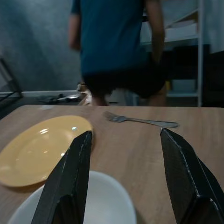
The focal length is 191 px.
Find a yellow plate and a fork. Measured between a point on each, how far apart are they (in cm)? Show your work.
Yellow plate: pixel (37, 149), depth ≈ 43.9 cm
Fork: pixel (141, 120), depth ≈ 43.8 cm
Gap in the image plane ≈ 24.9 cm
Depth gap = 43.9 - 43.8 = 0.1 cm
Straight-line distance = sqrt(gap in the image plane^2 + depth gap^2) = sqrt(24.9^2 + 0.1^2) = 24.9 cm
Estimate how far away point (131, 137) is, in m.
0.40
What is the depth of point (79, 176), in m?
0.07
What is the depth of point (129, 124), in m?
0.45
